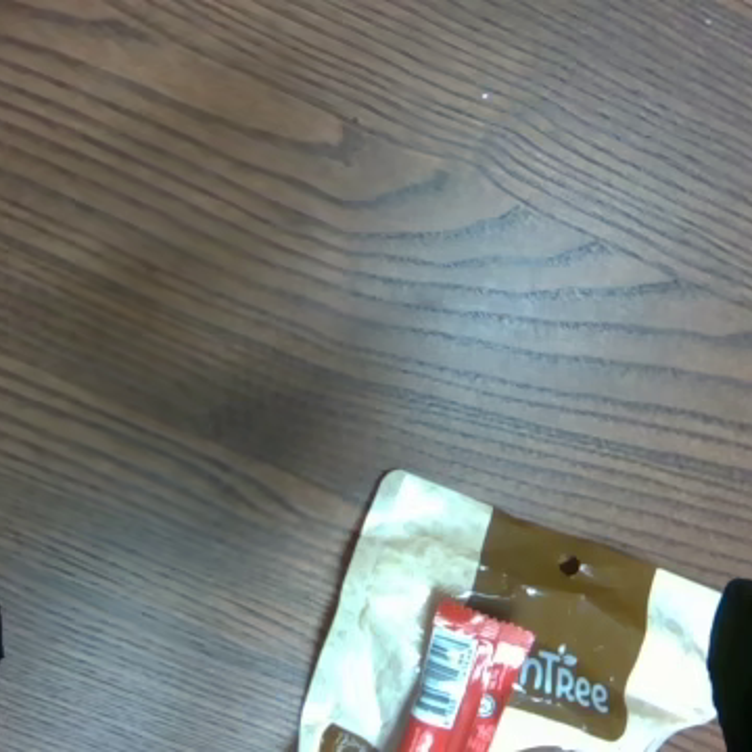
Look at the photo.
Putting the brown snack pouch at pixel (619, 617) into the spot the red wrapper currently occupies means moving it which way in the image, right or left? left
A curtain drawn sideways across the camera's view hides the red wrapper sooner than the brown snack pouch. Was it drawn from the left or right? left
